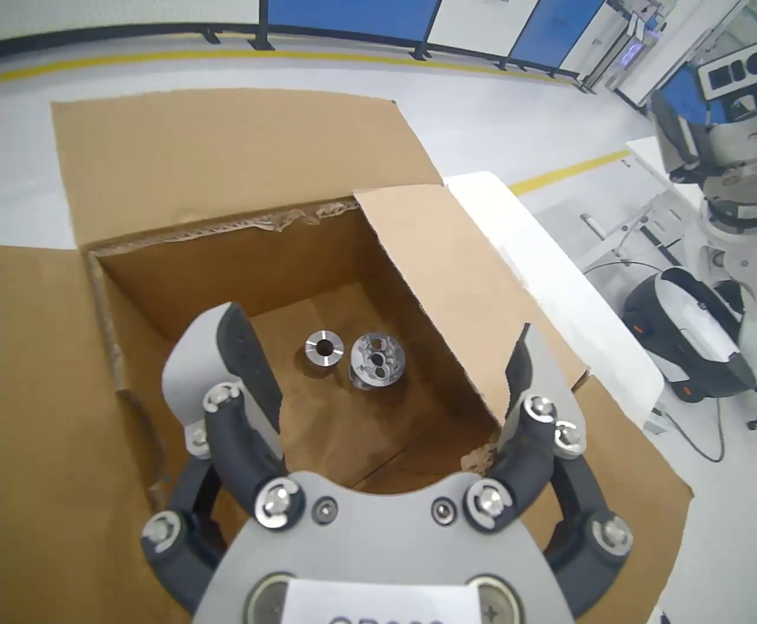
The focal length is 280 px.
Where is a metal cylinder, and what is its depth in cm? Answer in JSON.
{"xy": [377, 356], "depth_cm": 29.6}
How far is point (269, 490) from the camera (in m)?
0.060
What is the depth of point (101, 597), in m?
0.089
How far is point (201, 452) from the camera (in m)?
0.075
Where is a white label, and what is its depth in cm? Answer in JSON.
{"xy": [311, 601], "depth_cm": 4.7}
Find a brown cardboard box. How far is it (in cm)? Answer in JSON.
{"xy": [201, 200], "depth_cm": 19.0}
